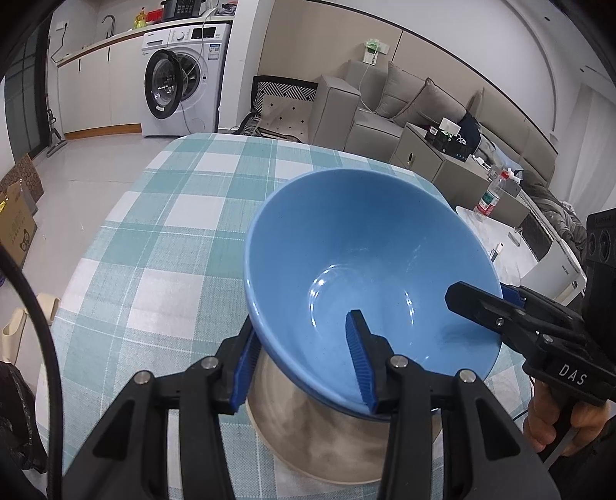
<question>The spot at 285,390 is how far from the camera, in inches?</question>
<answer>I'd estimate 6.6 inches.</answer>
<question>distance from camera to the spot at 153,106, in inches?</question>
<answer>Roughly 41.3 inches from the viewpoint.</answer>
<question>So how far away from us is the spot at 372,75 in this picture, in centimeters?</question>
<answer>Looks like 136.4 centimeters.</answer>
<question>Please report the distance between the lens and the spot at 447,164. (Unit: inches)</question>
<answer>27.5 inches, roughly.</answer>
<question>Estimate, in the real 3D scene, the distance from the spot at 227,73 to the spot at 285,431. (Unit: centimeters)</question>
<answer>Approximately 163.9 centimeters.</answer>
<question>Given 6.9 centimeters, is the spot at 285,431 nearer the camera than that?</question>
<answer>Nope</answer>
